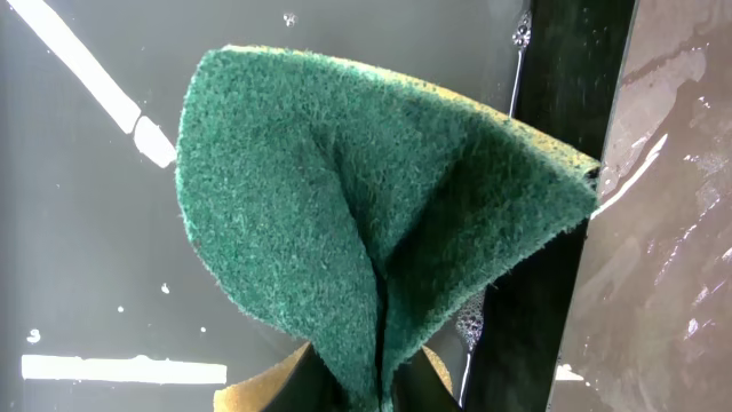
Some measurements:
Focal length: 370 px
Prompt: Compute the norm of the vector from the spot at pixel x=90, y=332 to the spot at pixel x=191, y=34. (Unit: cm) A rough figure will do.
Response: 10 cm

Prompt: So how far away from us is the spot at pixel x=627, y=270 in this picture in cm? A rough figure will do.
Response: 16 cm

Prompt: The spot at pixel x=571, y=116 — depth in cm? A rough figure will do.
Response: 11 cm

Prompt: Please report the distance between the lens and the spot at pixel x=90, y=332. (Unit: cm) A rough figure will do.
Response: 12 cm

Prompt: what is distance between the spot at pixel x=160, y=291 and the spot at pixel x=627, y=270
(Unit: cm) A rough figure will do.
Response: 19 cm

